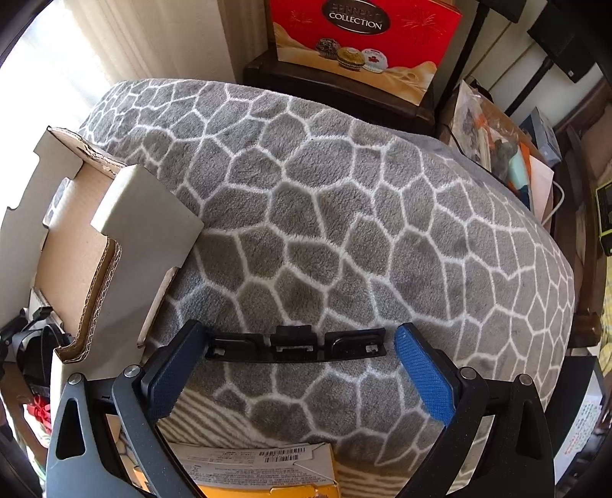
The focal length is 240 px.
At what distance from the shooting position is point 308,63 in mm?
377

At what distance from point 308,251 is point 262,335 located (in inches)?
1.88

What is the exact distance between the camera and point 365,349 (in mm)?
106

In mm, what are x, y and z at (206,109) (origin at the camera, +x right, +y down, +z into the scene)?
(-70, -108, 141)

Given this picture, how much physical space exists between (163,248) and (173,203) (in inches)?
0.84

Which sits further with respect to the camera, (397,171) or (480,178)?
(480,178)

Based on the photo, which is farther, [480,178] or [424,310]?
[480,178]

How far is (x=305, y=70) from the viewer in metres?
0.39

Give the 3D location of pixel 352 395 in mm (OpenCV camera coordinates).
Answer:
(27, 73, 104)

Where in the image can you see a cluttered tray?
(501, 153)

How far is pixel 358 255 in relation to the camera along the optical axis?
0.388ft

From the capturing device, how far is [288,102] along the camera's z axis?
0.14 metres

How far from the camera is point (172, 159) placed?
133 mm

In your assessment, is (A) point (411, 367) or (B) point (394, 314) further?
(B) point (394, 314)

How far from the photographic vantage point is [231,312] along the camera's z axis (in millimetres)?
113

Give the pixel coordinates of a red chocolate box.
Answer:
[359, 41]

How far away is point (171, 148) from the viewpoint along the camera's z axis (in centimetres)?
13.5

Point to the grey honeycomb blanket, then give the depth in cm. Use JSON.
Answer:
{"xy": [363, 230], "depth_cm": 12.1}

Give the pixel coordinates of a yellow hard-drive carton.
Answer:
(260,467)

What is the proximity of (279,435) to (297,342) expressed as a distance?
0.186 ft

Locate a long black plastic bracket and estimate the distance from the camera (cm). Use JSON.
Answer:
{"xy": [295, 344], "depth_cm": 10.7}

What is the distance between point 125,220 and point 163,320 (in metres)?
0.07
